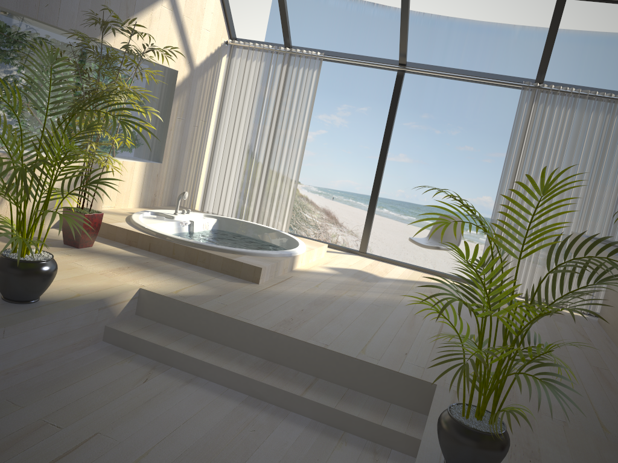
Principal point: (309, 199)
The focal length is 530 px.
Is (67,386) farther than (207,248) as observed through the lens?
No

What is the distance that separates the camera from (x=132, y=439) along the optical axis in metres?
2.20

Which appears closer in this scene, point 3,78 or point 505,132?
point 3,78

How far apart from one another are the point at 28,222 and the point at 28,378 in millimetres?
1935

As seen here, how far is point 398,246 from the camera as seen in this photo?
16.0 meters

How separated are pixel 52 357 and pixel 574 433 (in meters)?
2.56

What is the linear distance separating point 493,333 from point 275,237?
2.38 meters

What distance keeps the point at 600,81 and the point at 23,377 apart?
593 inches

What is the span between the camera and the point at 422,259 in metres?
15.8

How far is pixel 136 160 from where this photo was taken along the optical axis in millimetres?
5255

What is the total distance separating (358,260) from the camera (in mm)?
5585

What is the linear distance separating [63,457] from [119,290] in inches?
49.7

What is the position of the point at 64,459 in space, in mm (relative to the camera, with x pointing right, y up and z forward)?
(-913, -969, 1992)

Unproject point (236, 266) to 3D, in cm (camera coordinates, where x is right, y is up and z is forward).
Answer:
(-54, -50, 397)

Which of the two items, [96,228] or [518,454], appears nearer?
[518,454]

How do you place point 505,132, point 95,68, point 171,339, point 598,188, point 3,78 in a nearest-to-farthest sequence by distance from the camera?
point 171,339, point 3,78, point 95,68, point 598,188, point 505,132

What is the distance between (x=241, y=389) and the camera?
278 centimetres

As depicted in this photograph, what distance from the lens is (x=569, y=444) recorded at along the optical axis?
7.74ft

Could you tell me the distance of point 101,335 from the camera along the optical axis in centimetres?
304

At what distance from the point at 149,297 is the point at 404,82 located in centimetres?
1356

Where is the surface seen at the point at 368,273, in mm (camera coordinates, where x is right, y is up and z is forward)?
(564, -702, 5066)

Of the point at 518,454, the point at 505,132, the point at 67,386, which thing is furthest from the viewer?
the point at 505,132

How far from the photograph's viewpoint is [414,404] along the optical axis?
2757mm
